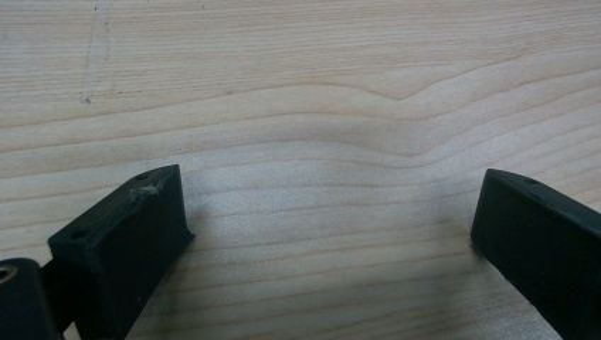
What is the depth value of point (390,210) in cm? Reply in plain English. Roughly 10.3 cm.
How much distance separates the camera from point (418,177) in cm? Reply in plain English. 10.8 cm, roughly.
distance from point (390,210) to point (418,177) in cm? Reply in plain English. Approximately 1.6 cm.
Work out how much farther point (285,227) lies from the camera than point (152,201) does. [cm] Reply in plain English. Point (285,227) is 3.3 cm farther back.
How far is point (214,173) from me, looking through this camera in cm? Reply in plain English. Approximately 10.8 cm.
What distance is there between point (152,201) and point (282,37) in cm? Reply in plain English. Around 9.7 cm, point to point.
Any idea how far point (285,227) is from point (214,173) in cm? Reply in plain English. My estimate is 3.2 cm.
